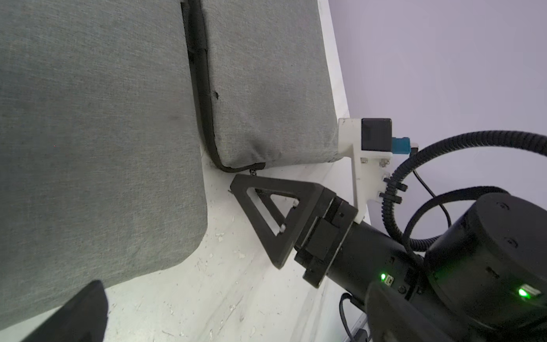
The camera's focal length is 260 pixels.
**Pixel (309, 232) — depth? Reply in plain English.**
Looking through the camera, pixel (309, 232) is about 0.220 m away.

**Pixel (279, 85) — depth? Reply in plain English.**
Looking through the camera, pixel (279, 85) is about 0.328 m away.

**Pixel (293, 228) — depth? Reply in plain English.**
Looking through the camera, pixel (293, 228) is about 0.212 m away.

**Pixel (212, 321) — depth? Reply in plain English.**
Looking through the camera, pixel (212, 321) is about 0.256 m away.

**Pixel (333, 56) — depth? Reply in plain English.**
Looking through the camera, pixel (333, 56) is about 0.615 m away.

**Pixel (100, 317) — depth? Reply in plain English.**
Looking through the camera, pixel (100, 317) is about 0.086 m away.

